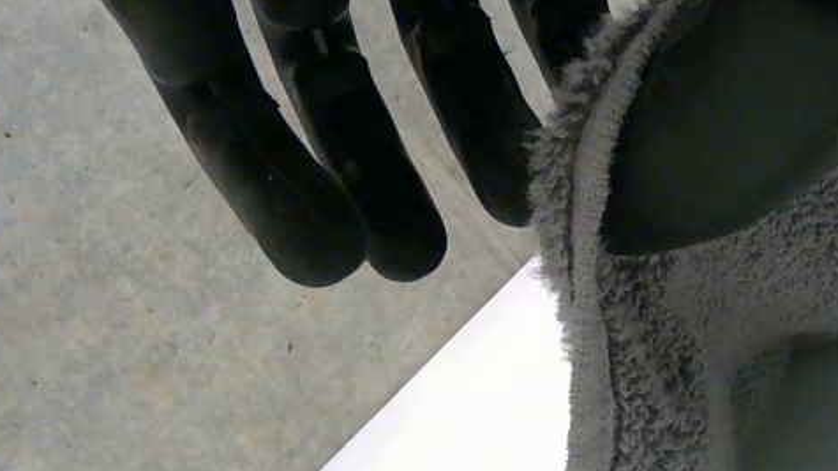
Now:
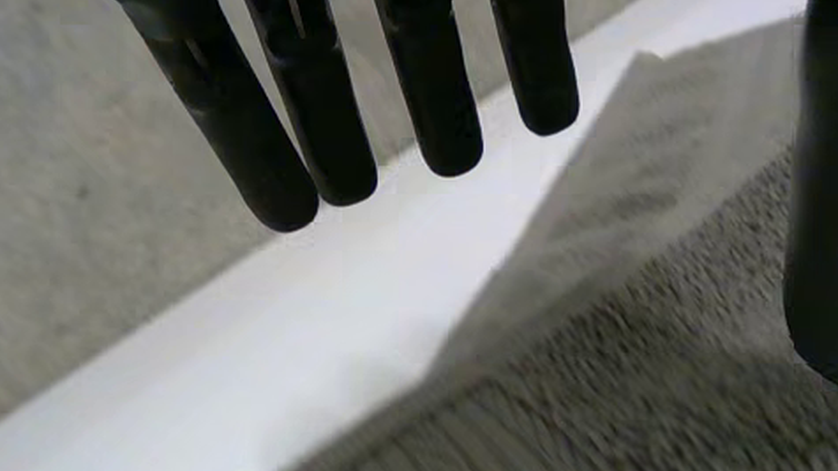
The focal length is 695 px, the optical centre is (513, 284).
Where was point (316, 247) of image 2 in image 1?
[473, 362]
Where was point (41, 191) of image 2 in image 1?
[263, 351]
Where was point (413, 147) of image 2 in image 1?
[535, 255]
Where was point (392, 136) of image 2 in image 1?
[516, 250]
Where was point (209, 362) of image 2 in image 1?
out of view
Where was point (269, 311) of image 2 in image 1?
[447, 425]
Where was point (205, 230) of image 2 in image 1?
[383, 357]
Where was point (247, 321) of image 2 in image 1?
[433, 435]
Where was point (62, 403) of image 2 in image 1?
out of view
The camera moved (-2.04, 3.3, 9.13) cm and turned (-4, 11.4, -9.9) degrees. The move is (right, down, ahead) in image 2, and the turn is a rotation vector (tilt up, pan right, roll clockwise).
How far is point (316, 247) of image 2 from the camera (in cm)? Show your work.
Same point in image 1: (473, 362)
Lens distortion: small
Corrected for the turn = (473, 362) rotated by (4, -11.4, 9.9) degrees = (323, 295)
Parallax in y = 295 - 247 = 48 px
Pixels from centre = 295 - 284 = 11 px
Depth = (focal length · move down - pixels from centre · move ahead) / parallax = (695 · 3.3 - 11 · 9.13) / 48 = (2293.5 - 100.43) / 48 = 2193.07 / 48 = 45.7 cm
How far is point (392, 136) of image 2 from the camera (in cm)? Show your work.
Same point in image 1: (516, 250)
Lens distortion: small
Corrected for the turn = (516, 250) rotated by (4, -11.4, 9.9) degrees = (387, 189)
Parallax in y = 189 - 136 = 53 px
Pixels from centre = 189 - 284 = -95 px
Depth = (focal length · move down - pixels from centre · move ahead) / parallax = (695 · 3.3 - (-95) · 9.13) / 53 = (2293.5 - (-867.35)) / 53 = 3160.85 / 53 = 59.6 cm
